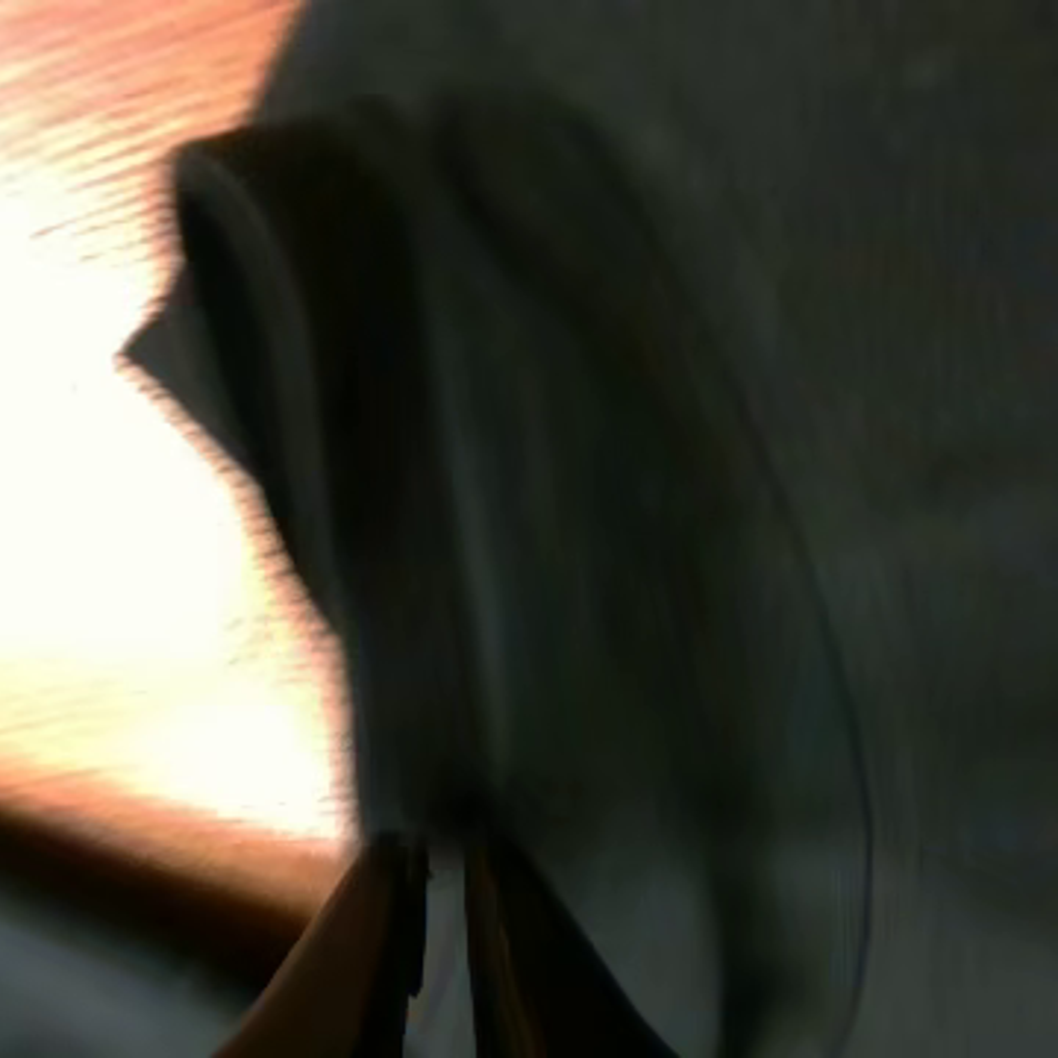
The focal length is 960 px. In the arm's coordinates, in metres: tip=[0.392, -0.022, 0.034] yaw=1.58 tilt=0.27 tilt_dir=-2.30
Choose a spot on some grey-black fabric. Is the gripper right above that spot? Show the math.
Grey-black fabric: pixel (841, 548)
Spot straight below the gripper: (510, 687)
Gap right in the picture ≈ 0.043 m
Gap up in the picture ≈ 0.024 m
Picture right, in the arm's axes = (cos(yaw), sin(yaw)) = (cos(1.58), sin(1.58)) = (-0.009, 1.000)
Picture up, in the arm's axes = (-sin(yaw), cos(yaw)) = (-1.000, -0.009)
Move = gap right × picture right + gap up × picture up = 0.043 × (-0.009, 1.000) + 0.024 × (-1.000, -0.009) = (-0.024, 0.043) m
Target = tip + move = (0.392, -0.022) + (-0.024, 0.043) = (0.368, 0.021) m
Distance to move = √((-0.024)² + 0.043²) = 0.049 m
Lined up (within 0.02 m)? 0.049 ≥ 0.02, so no
